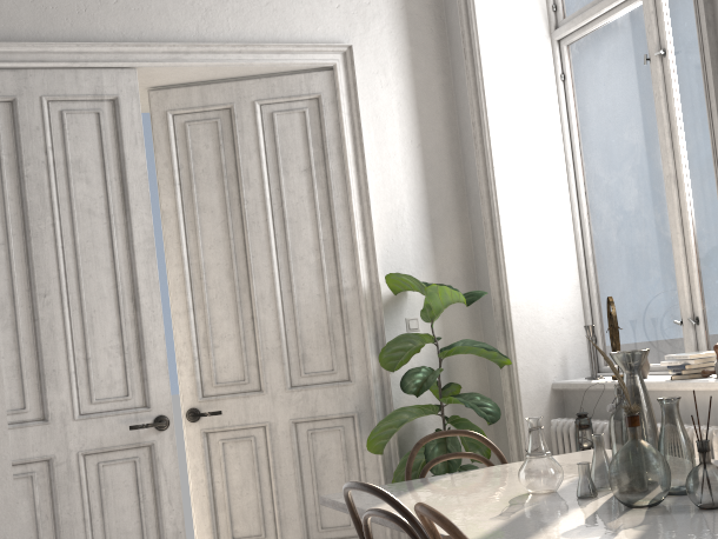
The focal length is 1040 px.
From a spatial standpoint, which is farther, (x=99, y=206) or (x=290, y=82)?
(x=290, y=82)

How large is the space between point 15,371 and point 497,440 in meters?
2.61

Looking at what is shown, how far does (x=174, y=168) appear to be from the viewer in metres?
5.86

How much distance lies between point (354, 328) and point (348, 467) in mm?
764

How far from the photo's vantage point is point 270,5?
18.9 ft

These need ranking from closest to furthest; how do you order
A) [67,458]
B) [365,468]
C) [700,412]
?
[700,412], [67,458], [365,468]

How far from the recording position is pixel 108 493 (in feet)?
17.1

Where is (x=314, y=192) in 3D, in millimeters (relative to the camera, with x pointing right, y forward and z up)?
(-243, 5815, 426)

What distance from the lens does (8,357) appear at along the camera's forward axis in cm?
514

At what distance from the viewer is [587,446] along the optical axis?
464cm

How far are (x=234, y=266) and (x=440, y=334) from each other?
121cm

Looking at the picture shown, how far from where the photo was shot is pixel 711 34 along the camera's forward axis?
3927 mm

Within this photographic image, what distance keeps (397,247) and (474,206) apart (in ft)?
1.68

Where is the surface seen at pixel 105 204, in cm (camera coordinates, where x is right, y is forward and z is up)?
(-128, 537, 33)

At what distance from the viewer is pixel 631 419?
2605 millimetres

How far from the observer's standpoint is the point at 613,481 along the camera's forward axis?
102 inches

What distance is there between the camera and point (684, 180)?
4.94m

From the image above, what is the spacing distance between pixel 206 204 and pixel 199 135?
38 cm

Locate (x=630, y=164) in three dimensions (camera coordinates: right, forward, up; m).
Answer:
(1.40, 5.36, 0.55)

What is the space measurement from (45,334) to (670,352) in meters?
3.10

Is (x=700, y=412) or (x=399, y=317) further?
(x=399, y=317)

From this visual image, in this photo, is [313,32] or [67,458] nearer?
[67,458]

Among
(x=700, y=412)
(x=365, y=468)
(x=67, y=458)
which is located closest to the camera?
(x=700, y=412)
